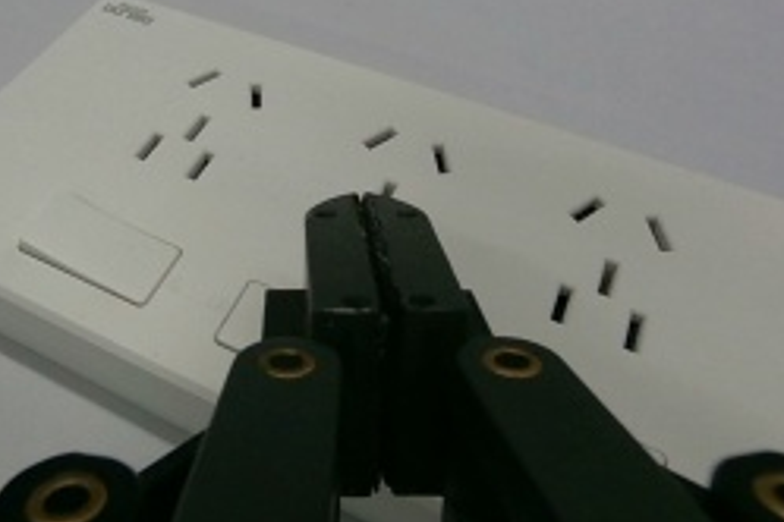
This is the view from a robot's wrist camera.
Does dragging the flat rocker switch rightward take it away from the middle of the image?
no
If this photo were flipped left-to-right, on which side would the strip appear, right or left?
right
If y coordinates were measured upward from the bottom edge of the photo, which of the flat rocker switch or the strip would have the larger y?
the strip
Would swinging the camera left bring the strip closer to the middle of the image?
yes
